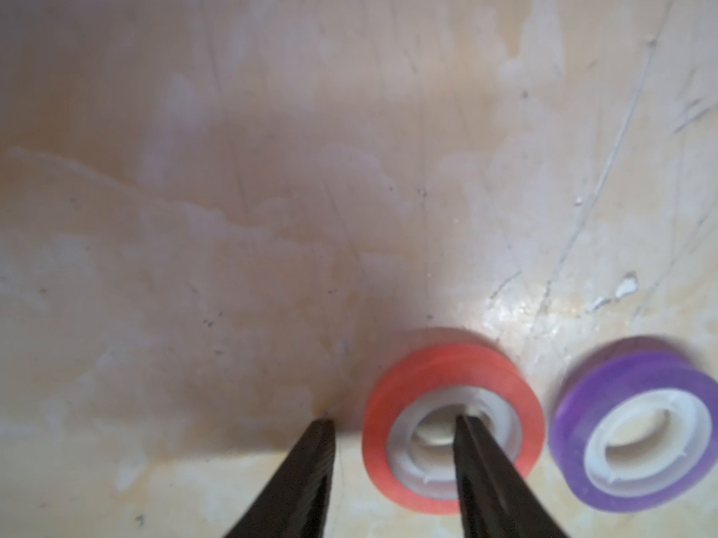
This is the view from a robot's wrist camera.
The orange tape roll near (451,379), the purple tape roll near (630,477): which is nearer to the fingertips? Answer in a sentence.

Of the orange tape roll near (451,379) and the purple tape roll near (630,477), the one with less distance to the fingertips is the orange tape roll.

